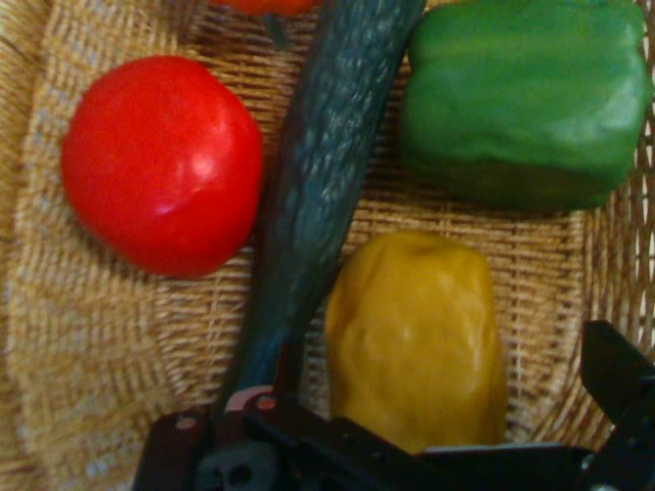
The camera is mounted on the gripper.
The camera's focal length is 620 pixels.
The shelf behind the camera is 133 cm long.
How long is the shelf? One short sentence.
The shelf is 133 cm long.

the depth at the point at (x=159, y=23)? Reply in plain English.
The range from the camera to the point at (x=159, y=23) is 27.8 centimetres.

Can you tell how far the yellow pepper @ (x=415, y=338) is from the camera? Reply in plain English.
In camera coordinates, the yellow pepper @ (x=415, y=338) has a depth of 19.0 centimetres.

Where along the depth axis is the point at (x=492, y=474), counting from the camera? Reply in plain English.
The point at (x=492, y=474) sits 10.8 centimetres from the camera.

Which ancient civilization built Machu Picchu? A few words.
The Inca civilization

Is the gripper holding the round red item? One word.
No

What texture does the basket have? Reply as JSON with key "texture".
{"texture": "woven"}

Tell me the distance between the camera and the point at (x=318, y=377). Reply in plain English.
The camera depth at the point at (x=318, y=377) is 24.0 centimetres.

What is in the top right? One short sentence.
It is a green bell pepper.

